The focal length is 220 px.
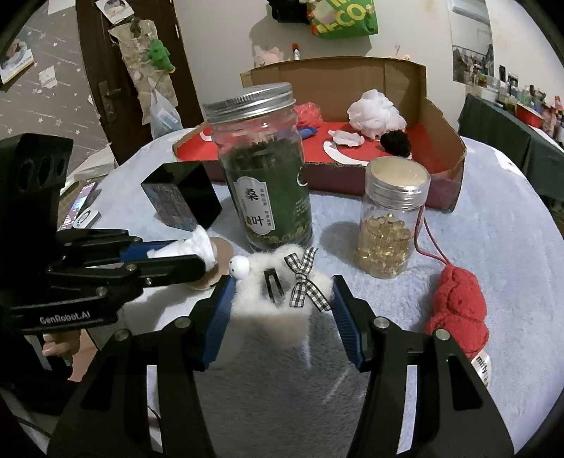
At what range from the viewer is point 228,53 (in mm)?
1096

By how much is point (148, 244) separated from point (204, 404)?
11.7 centimetres

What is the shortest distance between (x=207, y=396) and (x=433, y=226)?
0.228m

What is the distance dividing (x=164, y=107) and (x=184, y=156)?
1098 mm

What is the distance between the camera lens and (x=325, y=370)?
0.345 ft

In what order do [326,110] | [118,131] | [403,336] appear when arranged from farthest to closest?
[118,131] > [326,110] > [403,336]

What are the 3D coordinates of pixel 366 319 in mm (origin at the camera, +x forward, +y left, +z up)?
(78, -35, -39)

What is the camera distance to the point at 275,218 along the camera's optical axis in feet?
0.475

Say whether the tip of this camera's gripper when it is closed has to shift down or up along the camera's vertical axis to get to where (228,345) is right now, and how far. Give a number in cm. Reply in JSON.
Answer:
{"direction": "down", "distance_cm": 4.4}

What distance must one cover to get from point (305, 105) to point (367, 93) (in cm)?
11.6

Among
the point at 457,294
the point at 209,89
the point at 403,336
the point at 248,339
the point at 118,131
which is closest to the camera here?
the point at 403,336

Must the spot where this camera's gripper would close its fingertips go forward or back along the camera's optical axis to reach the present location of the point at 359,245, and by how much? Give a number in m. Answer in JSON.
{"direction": "forward", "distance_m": 0.023}

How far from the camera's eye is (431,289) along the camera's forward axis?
12.6 centimetres

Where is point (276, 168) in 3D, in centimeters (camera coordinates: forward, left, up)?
(12.4, 0.2, 3.3)

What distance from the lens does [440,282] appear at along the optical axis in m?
0.115

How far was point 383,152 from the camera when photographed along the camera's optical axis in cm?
27.9

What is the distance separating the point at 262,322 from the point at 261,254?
41 mm

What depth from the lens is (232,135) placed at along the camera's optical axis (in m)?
0.111

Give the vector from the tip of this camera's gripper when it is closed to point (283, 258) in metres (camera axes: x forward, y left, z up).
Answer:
(-0.008, -0.001, 0.018)

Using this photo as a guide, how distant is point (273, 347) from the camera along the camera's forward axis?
0.401 ft

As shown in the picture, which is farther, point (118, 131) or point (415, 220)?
point (118, 131)

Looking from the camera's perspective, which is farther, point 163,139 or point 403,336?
point 163,139

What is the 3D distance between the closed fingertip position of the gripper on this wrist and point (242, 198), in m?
0.060

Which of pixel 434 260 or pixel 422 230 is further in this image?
pixel 422 230

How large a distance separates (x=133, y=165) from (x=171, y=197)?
1.341 ft

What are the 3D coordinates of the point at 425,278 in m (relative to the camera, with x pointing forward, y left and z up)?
(0.134, -0.109, -0.041)

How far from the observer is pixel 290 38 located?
0.920 meters
